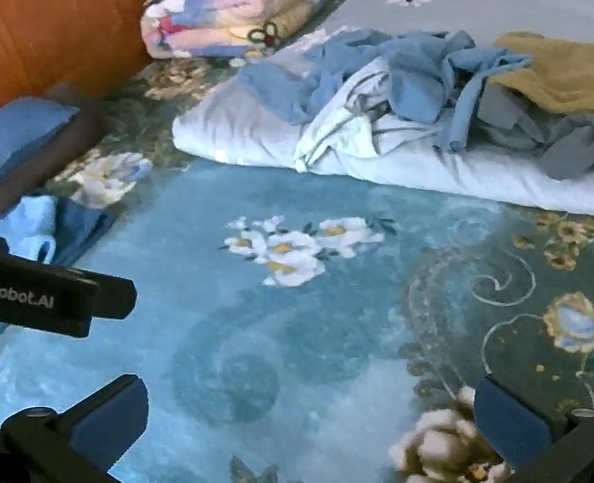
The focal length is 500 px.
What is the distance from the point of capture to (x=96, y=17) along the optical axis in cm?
124.9

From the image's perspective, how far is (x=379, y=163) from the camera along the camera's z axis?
72.9cm

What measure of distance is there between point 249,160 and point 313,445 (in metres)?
0.521

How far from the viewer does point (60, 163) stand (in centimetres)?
103.3

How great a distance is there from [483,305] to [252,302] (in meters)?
0.276

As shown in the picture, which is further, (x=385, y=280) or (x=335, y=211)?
(x=335, y=211)

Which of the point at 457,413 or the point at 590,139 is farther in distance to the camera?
the point at 590,139

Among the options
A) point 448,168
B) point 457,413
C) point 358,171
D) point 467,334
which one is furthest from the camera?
point 358,171

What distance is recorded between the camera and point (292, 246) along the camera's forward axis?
697 mm

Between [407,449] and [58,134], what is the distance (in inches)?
37.24

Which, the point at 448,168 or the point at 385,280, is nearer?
the point at 385,280

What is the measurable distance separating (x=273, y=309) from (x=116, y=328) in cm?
21.7

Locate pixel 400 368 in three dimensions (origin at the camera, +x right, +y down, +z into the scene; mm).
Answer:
(105, 129, 504)

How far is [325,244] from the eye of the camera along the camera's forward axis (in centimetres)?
68.4

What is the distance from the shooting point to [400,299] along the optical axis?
1.896 feet

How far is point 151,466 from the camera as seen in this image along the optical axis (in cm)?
47.4

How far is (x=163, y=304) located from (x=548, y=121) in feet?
1.861

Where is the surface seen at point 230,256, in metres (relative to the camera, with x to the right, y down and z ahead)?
(-0.091, 0.021, 0.709)

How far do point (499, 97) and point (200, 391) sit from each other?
20.63 inches

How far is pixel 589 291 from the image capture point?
512 mm

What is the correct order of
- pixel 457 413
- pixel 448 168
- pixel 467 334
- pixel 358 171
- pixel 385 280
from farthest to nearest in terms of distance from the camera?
1. pixel 358 171
2. pixel 448 168
3. pixel 385 280
4. pixel 467 334
5. pixel 457 413

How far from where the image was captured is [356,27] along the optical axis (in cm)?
121.6

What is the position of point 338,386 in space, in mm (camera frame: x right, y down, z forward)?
(42, 146, 506)
